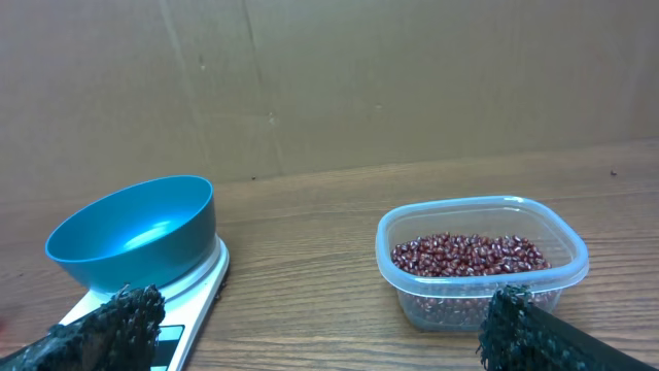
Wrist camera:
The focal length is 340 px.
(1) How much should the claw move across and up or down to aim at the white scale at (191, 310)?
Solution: You'd go 0.135 m left and 0.179 m down.
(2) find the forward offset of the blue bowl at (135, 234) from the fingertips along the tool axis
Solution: Estimated 0.284 m.
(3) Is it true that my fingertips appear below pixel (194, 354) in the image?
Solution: No.
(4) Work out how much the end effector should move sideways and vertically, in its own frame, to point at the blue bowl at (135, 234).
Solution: The gripper should go 0.245 m left and 0.162 m down.
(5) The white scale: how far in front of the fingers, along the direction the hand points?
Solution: Close to 0.174 m.
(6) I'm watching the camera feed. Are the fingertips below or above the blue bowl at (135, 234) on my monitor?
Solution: The fingertips appear below the blue bowl at (135, 234) in the picture.
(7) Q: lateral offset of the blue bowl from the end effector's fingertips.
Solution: Looks like 0.245 m left.
